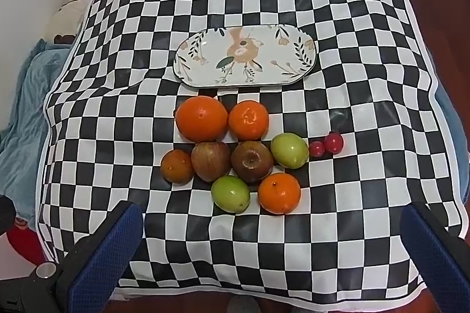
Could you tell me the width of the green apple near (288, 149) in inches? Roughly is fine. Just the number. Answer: 2
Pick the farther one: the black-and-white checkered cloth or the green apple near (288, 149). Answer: green apple
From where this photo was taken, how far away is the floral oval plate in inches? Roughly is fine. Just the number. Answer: 23
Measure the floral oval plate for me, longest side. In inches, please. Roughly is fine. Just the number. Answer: 11
